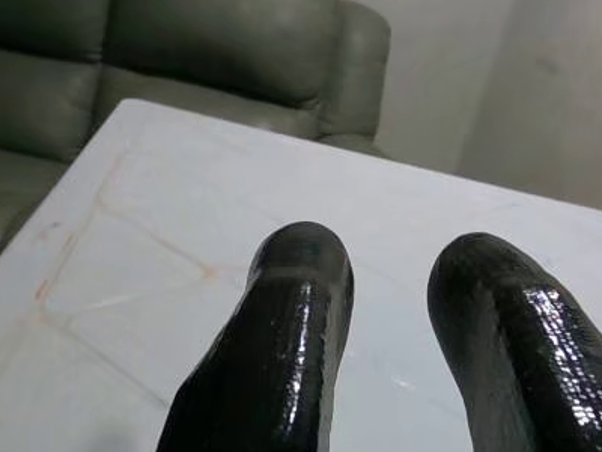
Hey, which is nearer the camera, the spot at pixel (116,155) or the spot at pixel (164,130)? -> the spot at pixel (116,155)
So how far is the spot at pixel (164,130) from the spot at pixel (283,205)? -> 22 centimetres
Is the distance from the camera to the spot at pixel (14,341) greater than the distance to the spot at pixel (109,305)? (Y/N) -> N
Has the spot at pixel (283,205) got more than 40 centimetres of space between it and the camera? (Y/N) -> Y
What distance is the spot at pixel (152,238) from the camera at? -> 44 centimetres
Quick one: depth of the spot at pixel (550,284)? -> 8 centimetres
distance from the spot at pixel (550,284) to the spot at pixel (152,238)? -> 39 centimetres
